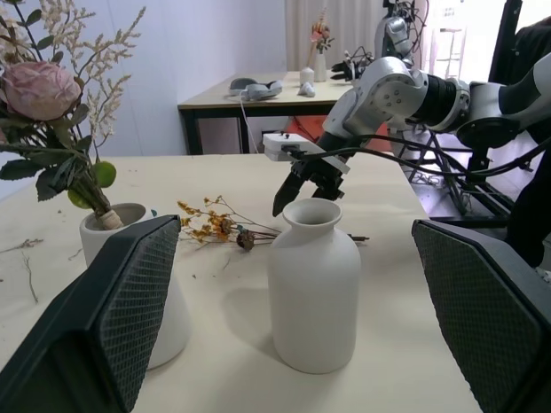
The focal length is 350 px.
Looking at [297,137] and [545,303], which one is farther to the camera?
[297,137]

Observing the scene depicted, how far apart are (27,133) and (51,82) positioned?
37 millimetres

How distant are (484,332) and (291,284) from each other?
200mm

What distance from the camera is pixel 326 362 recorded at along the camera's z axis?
28.2 centimetres

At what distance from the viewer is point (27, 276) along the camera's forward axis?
1.428ft

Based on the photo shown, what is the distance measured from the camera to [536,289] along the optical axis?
0.210 feet

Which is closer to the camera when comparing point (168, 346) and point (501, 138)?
point (168, 346)

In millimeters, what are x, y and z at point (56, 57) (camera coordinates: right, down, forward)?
(-152, -104, 240)

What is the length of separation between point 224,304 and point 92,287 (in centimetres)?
32.1

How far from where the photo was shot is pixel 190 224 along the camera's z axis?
0.528m

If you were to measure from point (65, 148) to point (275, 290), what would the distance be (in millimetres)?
186

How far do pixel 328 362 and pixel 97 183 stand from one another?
231 millimetres

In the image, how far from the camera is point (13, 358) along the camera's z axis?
0.053 m

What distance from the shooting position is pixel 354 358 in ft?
0.986

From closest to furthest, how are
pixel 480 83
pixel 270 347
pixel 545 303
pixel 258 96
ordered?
pixel 545 303
pixel 270 347
pixel 480 83
pixel 258 96

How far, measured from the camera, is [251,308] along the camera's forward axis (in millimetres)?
363

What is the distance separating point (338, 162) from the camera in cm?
42.6

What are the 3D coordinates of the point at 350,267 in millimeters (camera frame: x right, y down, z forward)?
(55, 44, 256)

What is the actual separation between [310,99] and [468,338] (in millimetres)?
1224

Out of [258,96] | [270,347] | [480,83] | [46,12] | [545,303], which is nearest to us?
[545,303]

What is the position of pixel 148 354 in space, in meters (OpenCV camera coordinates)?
(-0.028, 0.033, 0.077)

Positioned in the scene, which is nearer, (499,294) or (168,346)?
(499,294)

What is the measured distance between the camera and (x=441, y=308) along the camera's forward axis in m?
0.087
